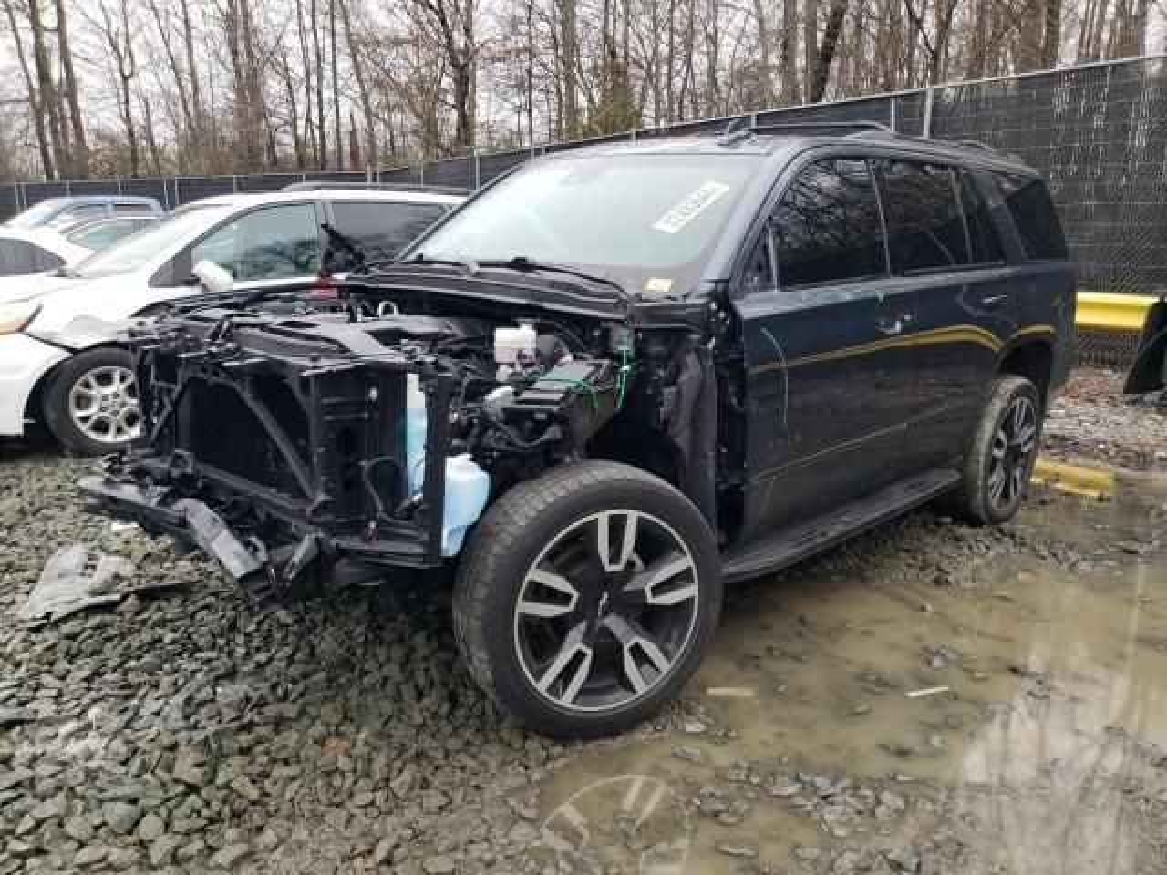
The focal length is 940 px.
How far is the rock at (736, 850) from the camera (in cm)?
253.7
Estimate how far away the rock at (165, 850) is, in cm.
247.3
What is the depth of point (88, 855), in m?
2.443
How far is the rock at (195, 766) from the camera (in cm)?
277.3
